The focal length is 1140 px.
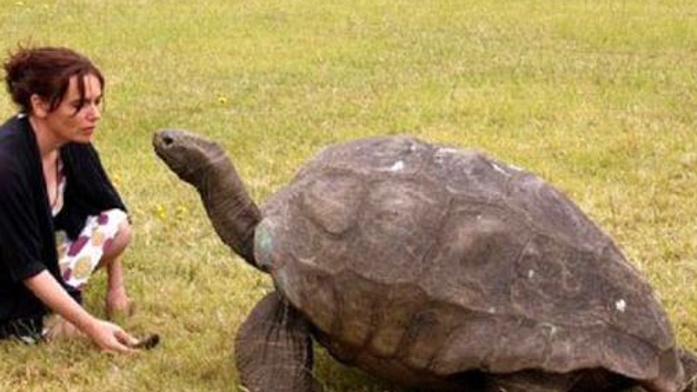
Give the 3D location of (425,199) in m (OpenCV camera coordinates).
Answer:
(0.24, 0.01, 3.57)

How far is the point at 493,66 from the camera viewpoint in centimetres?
1052

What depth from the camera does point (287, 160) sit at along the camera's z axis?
23.9ft

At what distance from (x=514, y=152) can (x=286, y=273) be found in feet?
13.3

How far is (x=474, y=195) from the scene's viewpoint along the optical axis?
3.59 m

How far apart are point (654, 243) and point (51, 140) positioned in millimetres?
2953

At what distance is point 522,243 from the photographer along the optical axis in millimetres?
3502

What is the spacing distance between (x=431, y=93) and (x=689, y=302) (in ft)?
15.8

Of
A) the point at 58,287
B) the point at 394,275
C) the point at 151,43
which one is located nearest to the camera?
the point at 394,275

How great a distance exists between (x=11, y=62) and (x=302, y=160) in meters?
3.09

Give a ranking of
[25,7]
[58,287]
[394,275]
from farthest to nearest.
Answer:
[25,7]
[58,287]
[394,275]

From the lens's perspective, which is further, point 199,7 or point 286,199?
point 199,7

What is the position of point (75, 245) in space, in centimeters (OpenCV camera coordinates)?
(-115, 21, 478)

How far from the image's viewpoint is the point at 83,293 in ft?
16.8

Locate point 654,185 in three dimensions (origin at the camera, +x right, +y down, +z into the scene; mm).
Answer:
(1767, -59, 6631)

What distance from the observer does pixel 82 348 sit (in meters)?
4.39

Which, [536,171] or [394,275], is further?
[536,171]

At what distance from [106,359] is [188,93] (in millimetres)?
5448

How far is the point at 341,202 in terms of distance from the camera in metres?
3.63

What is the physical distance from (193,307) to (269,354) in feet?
3.82

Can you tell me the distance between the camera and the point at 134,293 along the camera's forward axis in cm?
512

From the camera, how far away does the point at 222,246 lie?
570cm

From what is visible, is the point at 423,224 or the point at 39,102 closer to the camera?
the point at 423,224
